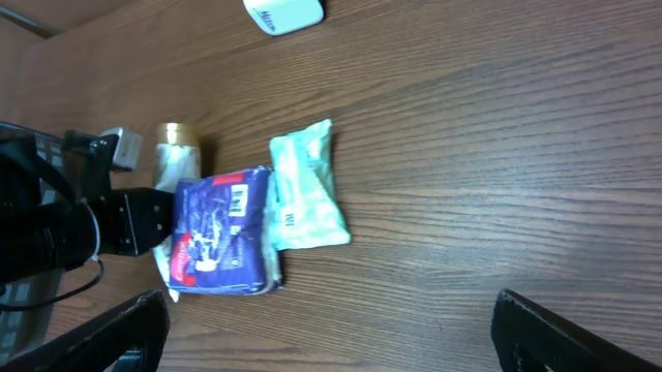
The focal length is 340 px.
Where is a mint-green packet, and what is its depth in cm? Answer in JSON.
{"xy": [308, 226], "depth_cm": 33.7}
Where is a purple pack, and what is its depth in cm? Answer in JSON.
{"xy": [219, 267], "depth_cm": 33.7}
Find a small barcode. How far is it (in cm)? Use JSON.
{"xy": [240, 189], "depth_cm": 34.2}
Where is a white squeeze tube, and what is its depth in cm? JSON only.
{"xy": [178, 148], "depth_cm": 39.4}
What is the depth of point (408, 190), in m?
0.327
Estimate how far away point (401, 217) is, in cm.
32.4
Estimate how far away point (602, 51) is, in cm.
27.7
